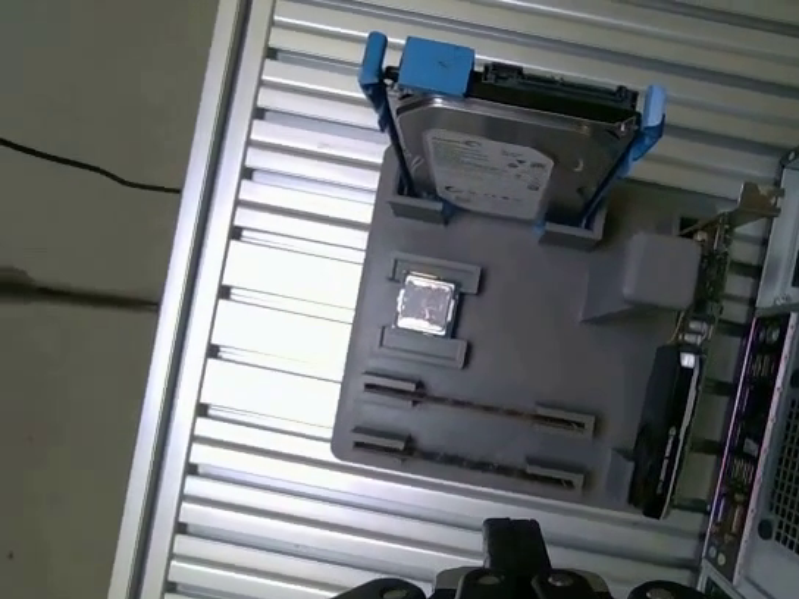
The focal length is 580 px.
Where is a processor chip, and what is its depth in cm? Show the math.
Location: (426, 297)
Opposite edges: (399, 299), (454, 310)
Span in the image = √((454 - 399)² + (310 - 299)²) = 56 px
True span ≈ 3.4 cm
Distance = focal length · true span / span in the image = 580 · 3.4 / 56 = 35.2 cm
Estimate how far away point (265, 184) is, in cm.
37.7
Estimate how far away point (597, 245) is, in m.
0.37
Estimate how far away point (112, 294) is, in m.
1.17
